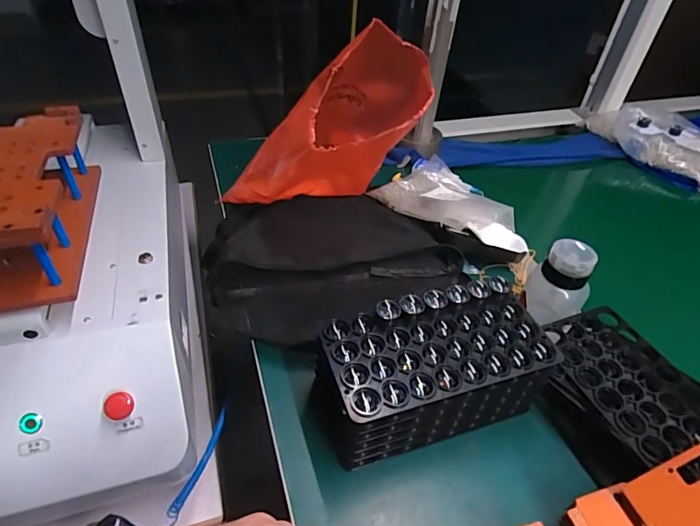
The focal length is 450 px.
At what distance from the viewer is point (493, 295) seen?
421 mm

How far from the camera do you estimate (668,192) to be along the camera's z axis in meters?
0.816

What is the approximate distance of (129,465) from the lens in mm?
494

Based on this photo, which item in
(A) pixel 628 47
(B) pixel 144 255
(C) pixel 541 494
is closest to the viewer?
(C) pixel 541 494

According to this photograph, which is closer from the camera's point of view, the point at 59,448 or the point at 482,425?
the point at 482,425

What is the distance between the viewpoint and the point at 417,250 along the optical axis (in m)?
0.542

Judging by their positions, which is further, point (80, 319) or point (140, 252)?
point (140, 252)

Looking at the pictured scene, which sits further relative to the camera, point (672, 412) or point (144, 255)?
point (144, 255)

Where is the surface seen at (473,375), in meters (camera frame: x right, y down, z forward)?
(0.101, 0.092, 0.365)

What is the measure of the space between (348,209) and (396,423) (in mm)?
315

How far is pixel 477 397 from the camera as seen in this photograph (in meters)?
0.377

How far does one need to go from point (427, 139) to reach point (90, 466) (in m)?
0.650

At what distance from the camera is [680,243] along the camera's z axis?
0.857 metres

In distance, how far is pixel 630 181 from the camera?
2.782ft

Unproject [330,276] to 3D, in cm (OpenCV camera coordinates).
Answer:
(-2.3, 1.6, 52.3)

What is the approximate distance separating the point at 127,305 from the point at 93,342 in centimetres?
5.4

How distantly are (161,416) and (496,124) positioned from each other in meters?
0.800

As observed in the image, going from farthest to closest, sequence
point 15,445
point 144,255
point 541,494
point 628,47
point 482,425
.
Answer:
1. point 628,47
2. point 144,255
3. point 15,445
4. point 482,425
5. point 541,494

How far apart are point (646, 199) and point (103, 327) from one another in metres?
0.935

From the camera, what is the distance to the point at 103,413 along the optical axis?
493mm

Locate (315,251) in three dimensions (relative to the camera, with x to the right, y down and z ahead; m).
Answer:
(-0.043, -0.014, 0.553)

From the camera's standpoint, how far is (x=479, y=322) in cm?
40.7

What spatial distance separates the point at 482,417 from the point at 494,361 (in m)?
0.076
